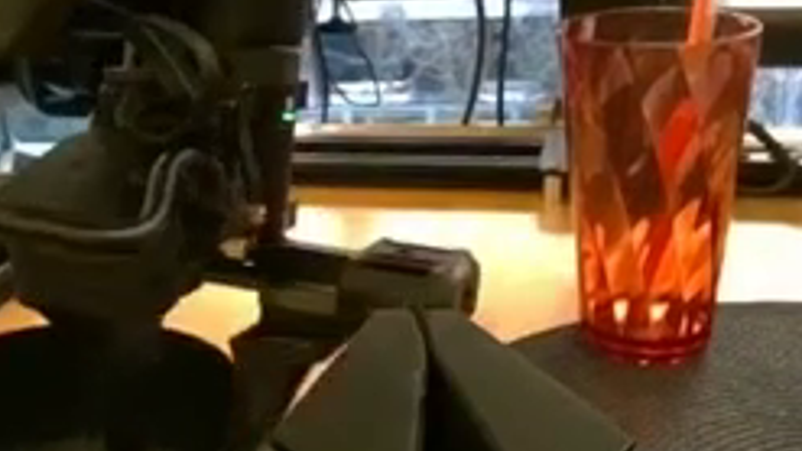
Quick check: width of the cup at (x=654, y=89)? 7.4 cm
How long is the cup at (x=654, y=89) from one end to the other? 17.6 cm
